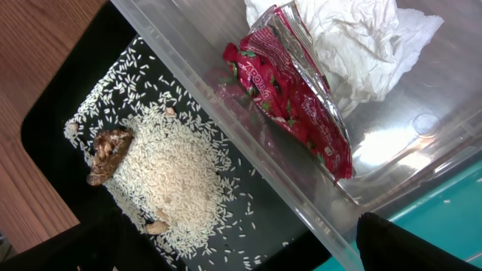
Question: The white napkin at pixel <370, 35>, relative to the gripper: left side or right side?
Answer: right

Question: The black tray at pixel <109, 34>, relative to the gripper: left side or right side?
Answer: left

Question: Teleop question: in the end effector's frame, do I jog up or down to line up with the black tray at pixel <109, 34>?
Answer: up

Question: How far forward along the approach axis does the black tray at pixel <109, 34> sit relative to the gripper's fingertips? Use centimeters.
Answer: about 17.1 cm

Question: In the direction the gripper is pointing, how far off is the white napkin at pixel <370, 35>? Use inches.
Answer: about 4.0 in

